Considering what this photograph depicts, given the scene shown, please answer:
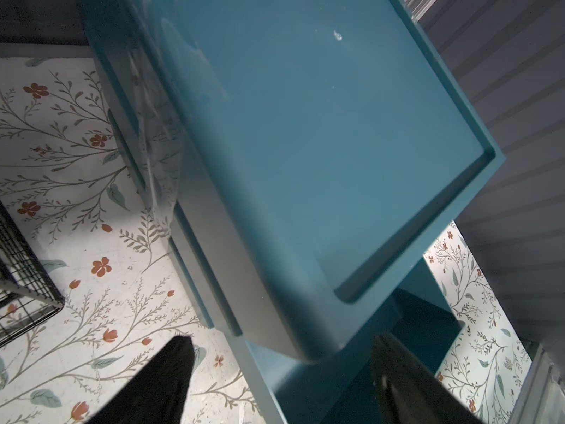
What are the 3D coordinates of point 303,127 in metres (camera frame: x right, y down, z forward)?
(0.009, -0.032, 0.095)

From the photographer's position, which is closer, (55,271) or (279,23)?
(279,23)

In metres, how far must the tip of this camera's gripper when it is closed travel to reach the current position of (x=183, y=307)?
0.19

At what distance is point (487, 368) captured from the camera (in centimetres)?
41.1

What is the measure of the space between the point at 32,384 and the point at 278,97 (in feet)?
0.91

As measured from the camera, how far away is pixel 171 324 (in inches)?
9.35

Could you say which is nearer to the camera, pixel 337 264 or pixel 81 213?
pixel 337 264

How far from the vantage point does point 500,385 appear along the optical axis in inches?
16.18

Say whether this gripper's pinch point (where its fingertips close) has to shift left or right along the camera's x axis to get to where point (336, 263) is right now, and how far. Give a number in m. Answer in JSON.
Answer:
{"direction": "right", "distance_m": 0.020}

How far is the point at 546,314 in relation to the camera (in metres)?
0.49

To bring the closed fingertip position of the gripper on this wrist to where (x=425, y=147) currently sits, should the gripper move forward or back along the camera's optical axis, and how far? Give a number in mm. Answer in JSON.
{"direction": "forward", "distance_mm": 36}

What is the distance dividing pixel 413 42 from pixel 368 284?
0.17 meters

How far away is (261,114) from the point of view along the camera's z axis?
8.8cm

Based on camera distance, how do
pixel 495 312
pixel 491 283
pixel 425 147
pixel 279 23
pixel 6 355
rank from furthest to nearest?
pixel 491 283, pixel 495 312, pixel 6 355, pixel 425 147, pixel 279 23

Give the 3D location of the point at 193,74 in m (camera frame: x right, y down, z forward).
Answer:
(-0.029, -0.042, 0.078)

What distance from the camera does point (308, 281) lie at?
7.2cm

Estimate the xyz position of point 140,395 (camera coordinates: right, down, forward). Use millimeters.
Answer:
(-38, 46, 63)

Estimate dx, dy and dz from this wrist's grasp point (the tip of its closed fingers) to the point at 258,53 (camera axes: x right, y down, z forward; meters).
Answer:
(-0.009, -0.111, 0.001)

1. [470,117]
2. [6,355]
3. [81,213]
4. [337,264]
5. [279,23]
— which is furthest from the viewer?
[81,213]

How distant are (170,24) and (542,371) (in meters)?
0.77

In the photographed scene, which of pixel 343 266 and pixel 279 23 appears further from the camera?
pixel 279 23

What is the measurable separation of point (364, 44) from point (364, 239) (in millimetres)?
111

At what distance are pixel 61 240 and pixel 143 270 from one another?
0.250ft

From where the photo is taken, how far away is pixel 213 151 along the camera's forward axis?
2.97 inches

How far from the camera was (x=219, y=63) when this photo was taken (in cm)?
8.6

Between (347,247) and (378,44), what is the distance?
0.412ft

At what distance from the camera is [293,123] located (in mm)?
94
